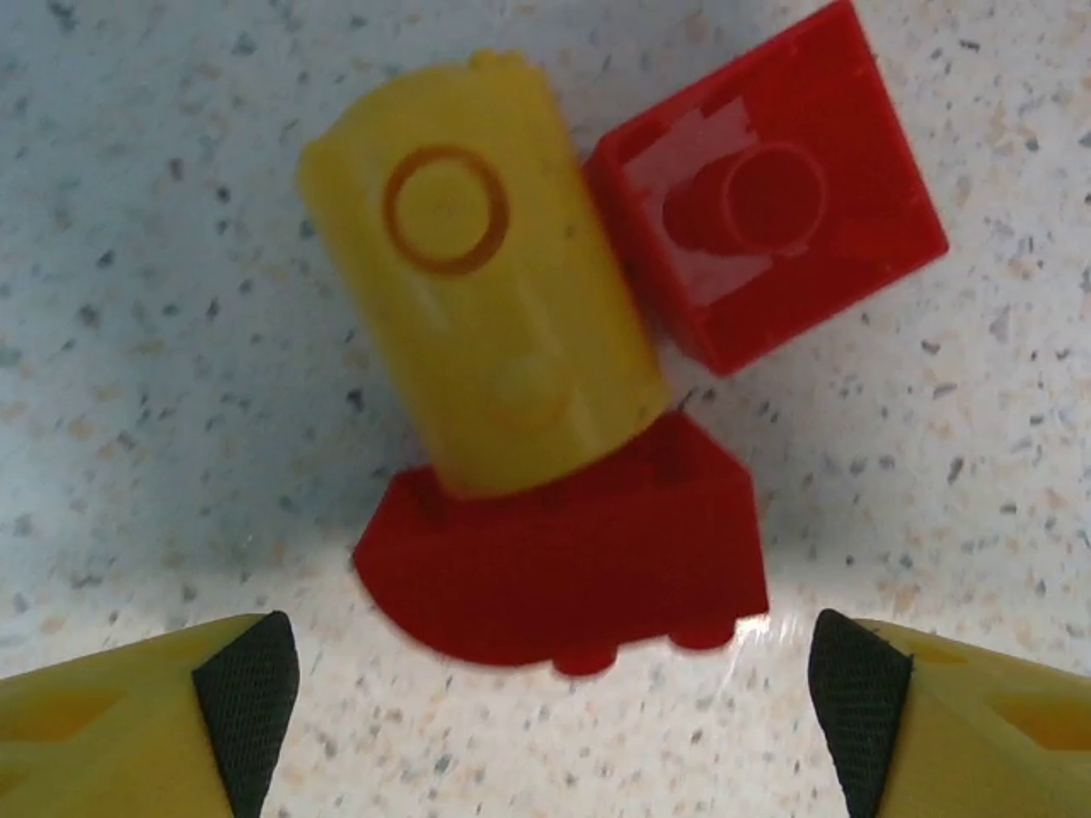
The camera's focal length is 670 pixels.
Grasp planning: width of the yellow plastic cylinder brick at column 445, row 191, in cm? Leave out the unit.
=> 2.9
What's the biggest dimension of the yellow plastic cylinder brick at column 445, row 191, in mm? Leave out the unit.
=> 47
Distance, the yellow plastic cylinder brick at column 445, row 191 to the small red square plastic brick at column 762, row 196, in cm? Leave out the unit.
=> 3.7
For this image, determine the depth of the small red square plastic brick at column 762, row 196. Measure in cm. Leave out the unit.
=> 7.7
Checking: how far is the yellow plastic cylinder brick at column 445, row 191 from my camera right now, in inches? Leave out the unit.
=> 2.7
